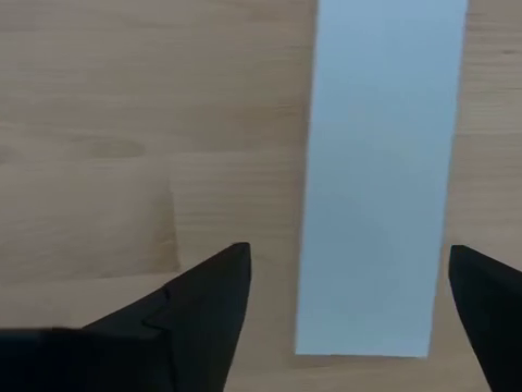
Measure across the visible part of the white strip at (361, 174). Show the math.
True size ≈ 5.1 cm
Edges: (307, 171), (447, 181)
Size in pixels = √((447 − 307)² + (181 − 171)²) = 140 px
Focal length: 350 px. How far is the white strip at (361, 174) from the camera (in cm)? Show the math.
Depth = focal length × true size / size in pixels = 350 × 5.1 / 140 = 12.7 cm
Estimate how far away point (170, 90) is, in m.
0.125
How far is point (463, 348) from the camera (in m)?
0.146
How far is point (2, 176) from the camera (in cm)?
12.5
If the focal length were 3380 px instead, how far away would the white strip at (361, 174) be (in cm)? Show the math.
Depth = focal length × true size / size in pixels = 3380 × 5.1 / 140 = 123.1 cm
